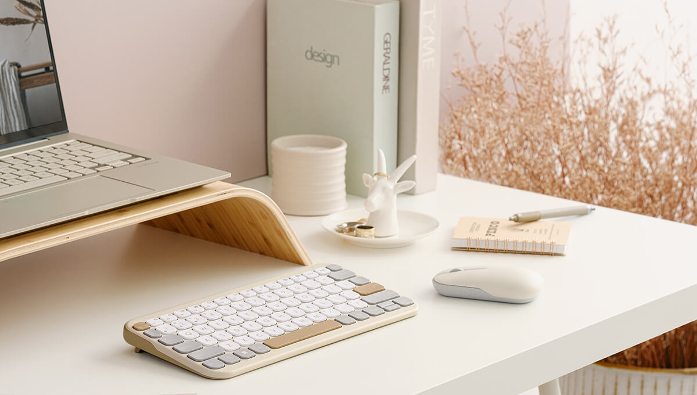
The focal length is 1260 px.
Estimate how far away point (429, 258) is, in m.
1.28
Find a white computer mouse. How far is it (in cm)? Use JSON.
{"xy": [490, 283], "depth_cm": 115.8}
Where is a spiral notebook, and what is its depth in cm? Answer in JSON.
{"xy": [510, 236], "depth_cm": 130.8}
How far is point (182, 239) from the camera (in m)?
1.34
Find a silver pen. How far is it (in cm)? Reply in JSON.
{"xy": [551, 213], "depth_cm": 137.5}
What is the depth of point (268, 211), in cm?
120.9
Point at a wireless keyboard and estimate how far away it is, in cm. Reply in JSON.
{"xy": [268, 321], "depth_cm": 109.3}
